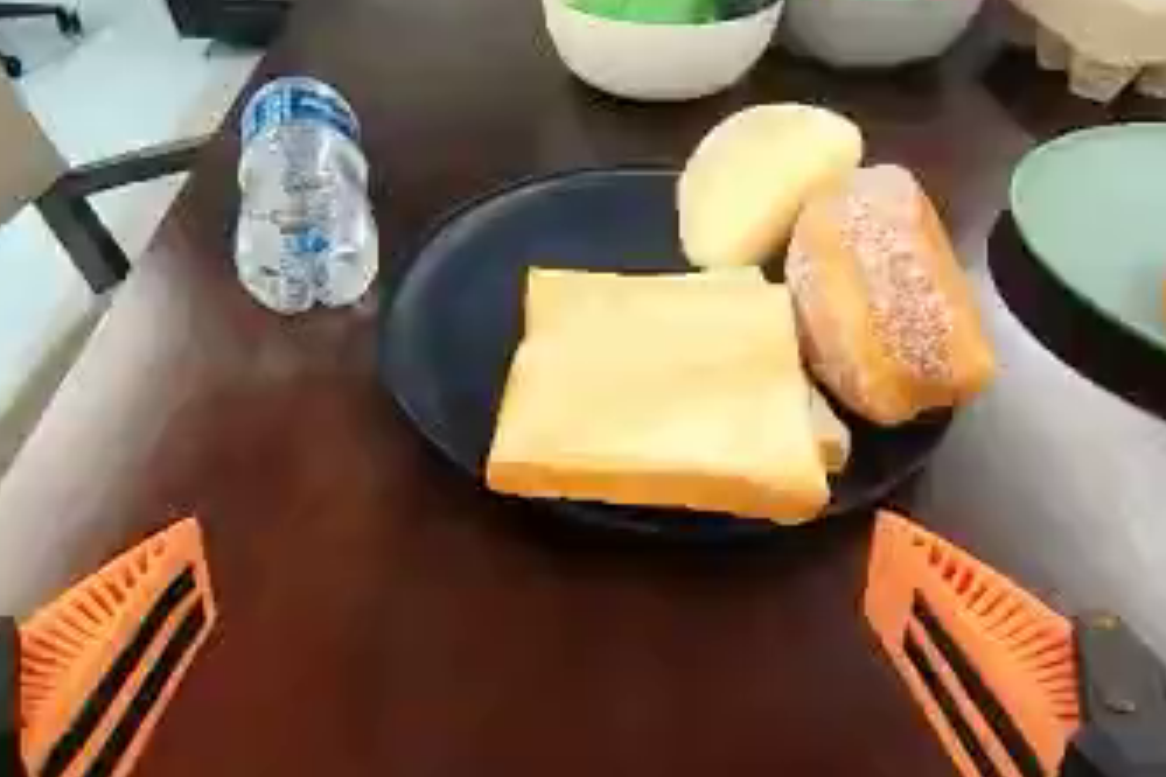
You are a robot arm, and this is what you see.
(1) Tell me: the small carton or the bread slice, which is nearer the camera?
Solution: The closer one is the bread slice.
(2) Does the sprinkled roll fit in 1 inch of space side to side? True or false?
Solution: false
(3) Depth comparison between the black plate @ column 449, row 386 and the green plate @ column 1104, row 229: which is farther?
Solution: My answer is the green plate.
